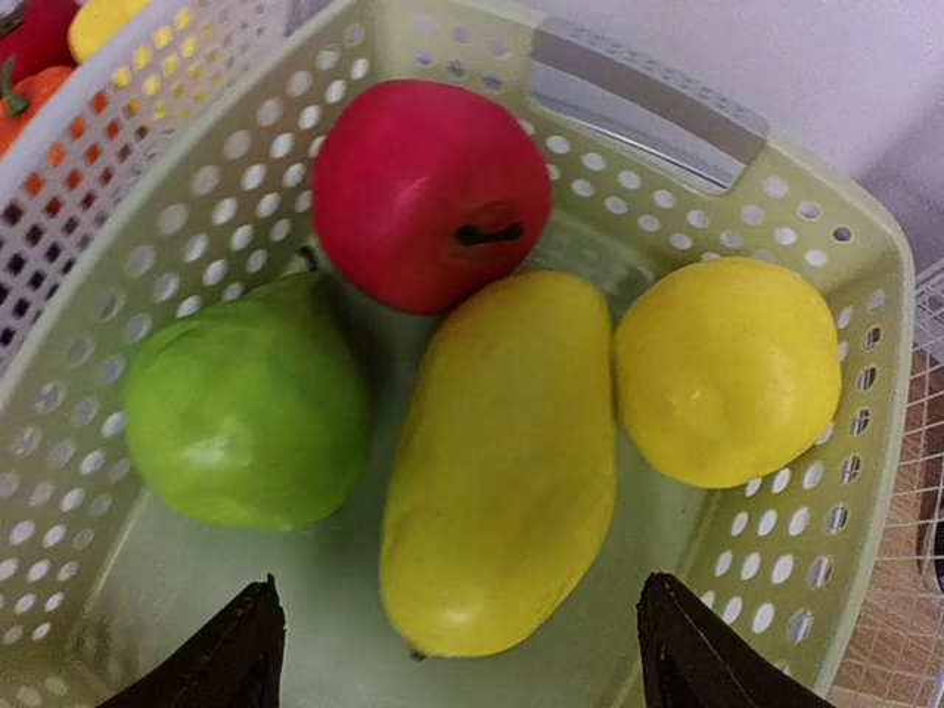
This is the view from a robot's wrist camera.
The red apple, as compared with the green fruit located at (244, 406), is found further to the right in the image.
The yellow oblong fruit located at (502, 459) is placed, relative to the green fruit located at (244, 406), to the right in this shot.
The photo shows the red apple, relative to the lemon, on the left.
The way the red apple must go, vertically in the frame, to land at the green fruit located at (244, 406) is down.
the on-screen vertical direction for getting the red apple to the lemon is down
the on-screen vertical direction for getting the red apple to the yellow oblong fruit located at (502, 459) is down
